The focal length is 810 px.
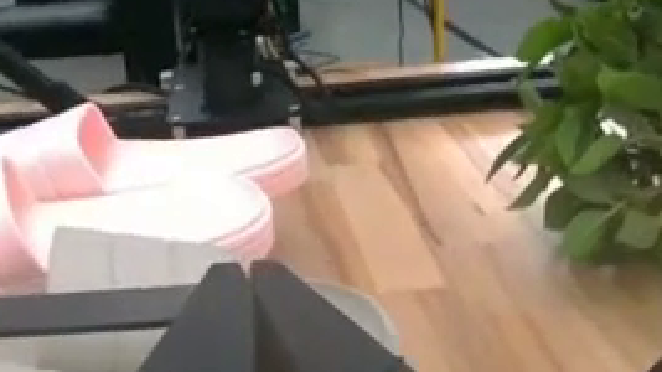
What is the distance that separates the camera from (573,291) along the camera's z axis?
49.0cm

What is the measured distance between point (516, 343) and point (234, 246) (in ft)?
0.508

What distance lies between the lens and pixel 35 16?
3.577 ft

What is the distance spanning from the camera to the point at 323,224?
579 mm

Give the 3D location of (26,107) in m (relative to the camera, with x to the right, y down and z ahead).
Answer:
(-0.328, -0.084, 0.823)

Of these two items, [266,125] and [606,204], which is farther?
[266,125]

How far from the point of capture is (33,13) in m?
1.091

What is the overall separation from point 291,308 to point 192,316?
0.037 ft

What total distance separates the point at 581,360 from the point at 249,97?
0.422 meters

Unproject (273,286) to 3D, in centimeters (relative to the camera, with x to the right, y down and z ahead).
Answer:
(-0.7, 1.2, 9.8)

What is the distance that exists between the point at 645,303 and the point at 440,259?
11.5 centimetres

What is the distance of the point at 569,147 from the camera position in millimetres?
468

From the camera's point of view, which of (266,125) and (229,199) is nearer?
(229,199)

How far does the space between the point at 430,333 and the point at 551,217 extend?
11.7cm

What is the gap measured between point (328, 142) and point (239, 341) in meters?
0.660

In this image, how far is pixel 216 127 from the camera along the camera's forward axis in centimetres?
74.1

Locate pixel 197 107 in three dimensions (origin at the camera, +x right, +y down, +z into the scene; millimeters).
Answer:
(-130, -75, 765)

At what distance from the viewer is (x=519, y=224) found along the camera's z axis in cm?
57.2

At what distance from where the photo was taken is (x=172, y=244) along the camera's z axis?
0.328 metres

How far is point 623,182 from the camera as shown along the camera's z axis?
46.9cm
